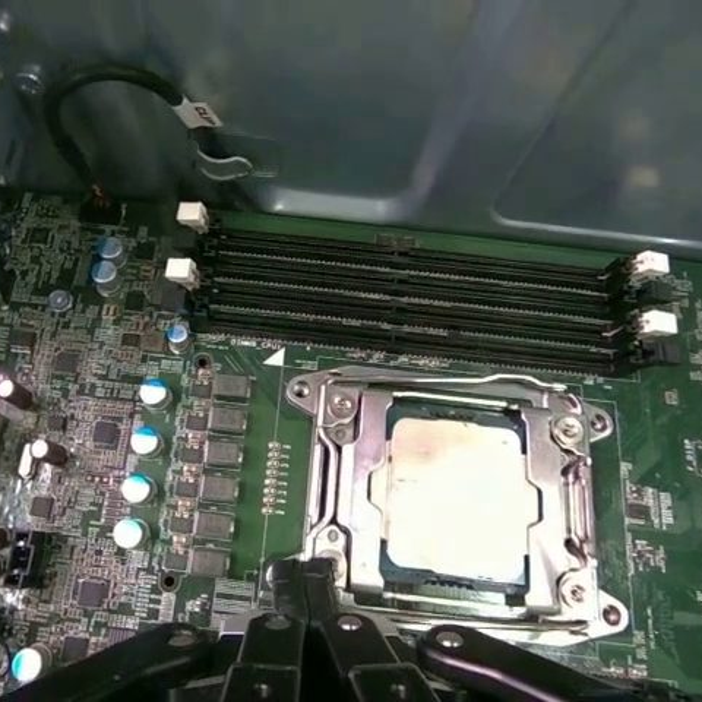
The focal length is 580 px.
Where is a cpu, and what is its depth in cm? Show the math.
Position in the image: (454, 497)
Edges: (371, 488), (538, 508)
Size in pixels = sqrt((538 - 371)**2 + (508 - 488)**2) = 168 px
Actual size ~ 4.9 cm
Depth = focal length * actual size / size in pixels = 580 * 4.9 / 168 = 16.9 cm
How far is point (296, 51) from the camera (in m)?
0.145
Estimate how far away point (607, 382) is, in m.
0.188
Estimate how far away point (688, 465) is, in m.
0.180
